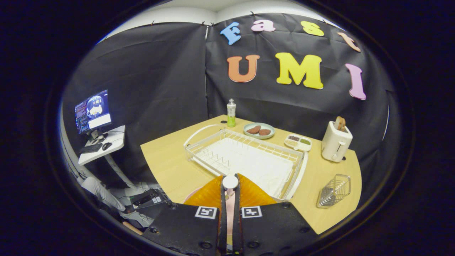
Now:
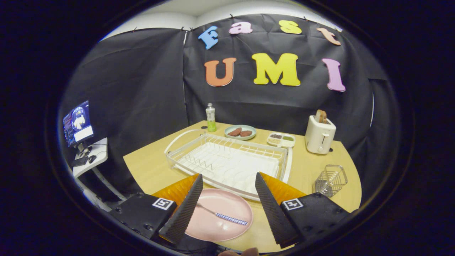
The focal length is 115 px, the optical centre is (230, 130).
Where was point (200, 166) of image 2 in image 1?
[217, 161]
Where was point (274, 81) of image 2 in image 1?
[297, 82]
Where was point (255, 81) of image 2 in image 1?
[278, 80]
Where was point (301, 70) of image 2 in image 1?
[325, 73]
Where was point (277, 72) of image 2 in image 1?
[301, 73]
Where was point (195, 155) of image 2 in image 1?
[213, 150]
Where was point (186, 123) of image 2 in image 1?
[206, 116]
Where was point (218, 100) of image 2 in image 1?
[239, 96]
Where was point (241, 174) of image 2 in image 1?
[257, 173]
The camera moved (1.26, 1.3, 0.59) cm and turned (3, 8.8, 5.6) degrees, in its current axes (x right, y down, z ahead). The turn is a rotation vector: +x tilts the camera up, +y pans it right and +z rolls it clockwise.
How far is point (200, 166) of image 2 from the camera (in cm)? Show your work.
Match in image 1: (217, 161)
Lens distortion: too large to triangulate
Depth by eye ≈ 40.3 cm
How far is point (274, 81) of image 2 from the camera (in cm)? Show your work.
Match in image 1: (297, 82)
Lens distortion: too large to triangulate
Depth by eye ≈ 72.0 cm
